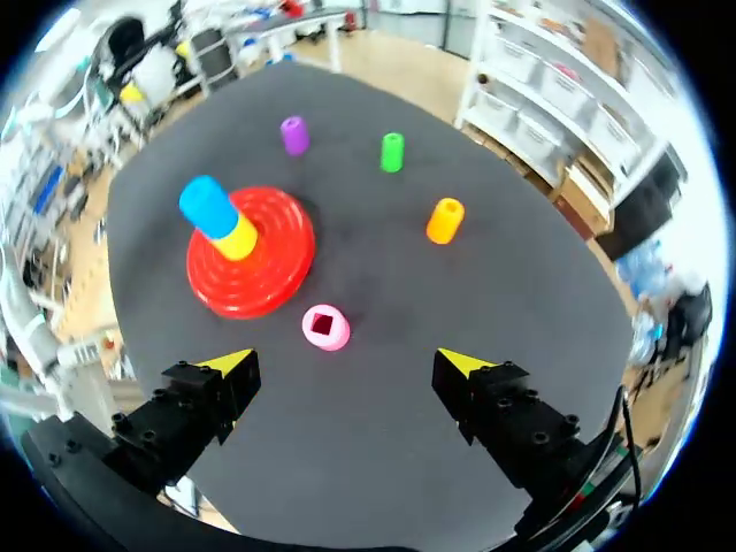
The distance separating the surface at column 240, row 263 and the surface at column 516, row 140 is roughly 1.848 m.
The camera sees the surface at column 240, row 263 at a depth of 0.255 m.
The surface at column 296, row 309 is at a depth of 0.260 m.
